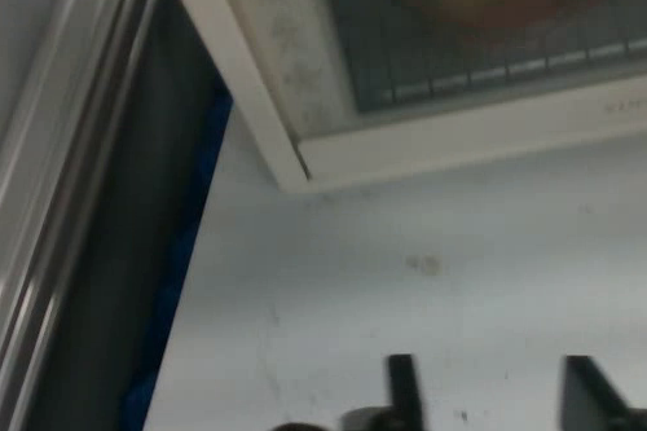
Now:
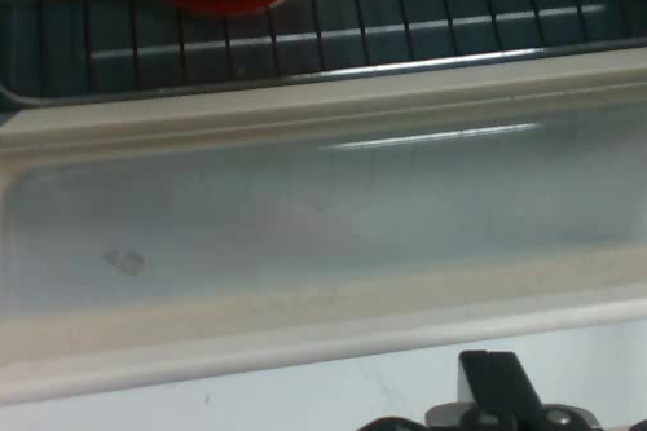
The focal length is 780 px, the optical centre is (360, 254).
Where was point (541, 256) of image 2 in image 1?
out of view
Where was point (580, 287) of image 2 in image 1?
out of view
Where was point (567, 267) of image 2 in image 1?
out of view
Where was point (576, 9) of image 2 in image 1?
out of view
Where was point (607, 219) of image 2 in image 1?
out of view
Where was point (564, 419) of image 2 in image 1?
on the gripper
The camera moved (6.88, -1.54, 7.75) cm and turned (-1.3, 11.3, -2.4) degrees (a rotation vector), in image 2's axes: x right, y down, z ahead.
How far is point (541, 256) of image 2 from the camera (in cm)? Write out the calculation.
Same point in image 1: out of view, so can't triangulate
Depth ≈ 42.7 cm
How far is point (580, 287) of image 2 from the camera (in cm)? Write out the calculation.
Same point in image 1: out of view, so can't triangulate
Depth ≈ 42.0 cm
